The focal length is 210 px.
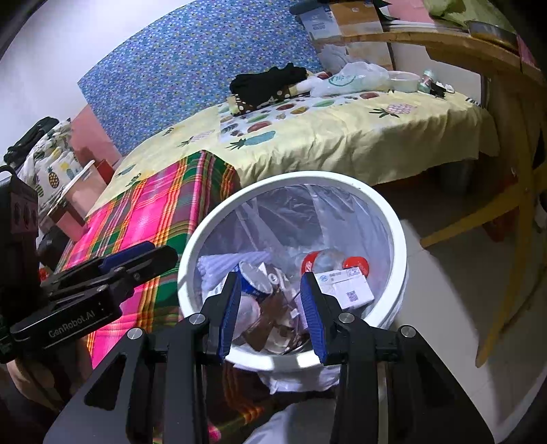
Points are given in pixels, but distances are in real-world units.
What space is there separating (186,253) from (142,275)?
120 millimetres

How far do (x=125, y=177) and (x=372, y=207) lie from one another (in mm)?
1135

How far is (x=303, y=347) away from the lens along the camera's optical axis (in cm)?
17.1

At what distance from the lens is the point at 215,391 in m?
0.17

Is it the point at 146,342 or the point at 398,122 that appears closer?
the point at 146,342

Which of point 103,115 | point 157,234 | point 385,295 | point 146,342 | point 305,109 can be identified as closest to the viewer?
point 146,342

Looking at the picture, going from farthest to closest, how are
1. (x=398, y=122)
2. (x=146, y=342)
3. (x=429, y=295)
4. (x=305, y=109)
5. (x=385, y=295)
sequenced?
(x=305, y=109)
(x=429, y=295)
(x=398, y=122)
(x=385, y=295)
(x=146, y=342)

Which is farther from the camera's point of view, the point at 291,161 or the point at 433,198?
the point at 433,198

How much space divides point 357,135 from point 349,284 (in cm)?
46.7

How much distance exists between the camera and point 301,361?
0.12 m

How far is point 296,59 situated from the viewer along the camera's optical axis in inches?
42.29

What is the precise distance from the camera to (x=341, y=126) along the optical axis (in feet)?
1.76

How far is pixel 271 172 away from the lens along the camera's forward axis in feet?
1.78

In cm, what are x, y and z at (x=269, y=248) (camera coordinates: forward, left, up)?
(33.6, 0.7, -4.2)

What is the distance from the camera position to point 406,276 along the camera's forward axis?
0.14 meters

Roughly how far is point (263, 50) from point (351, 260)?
138.5 centimetres

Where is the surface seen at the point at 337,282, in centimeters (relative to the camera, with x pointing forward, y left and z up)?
(16.2, -5.2, -4.9)

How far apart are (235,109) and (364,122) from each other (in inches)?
26.43

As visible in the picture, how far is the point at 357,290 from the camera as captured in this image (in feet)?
0.53

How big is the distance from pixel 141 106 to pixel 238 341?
5.184ft

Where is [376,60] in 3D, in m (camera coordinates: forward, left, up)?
(0.776, -0.556, 0.861)

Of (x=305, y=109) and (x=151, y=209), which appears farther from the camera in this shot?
(x=305, y=109)

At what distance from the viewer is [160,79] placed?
3.317ft
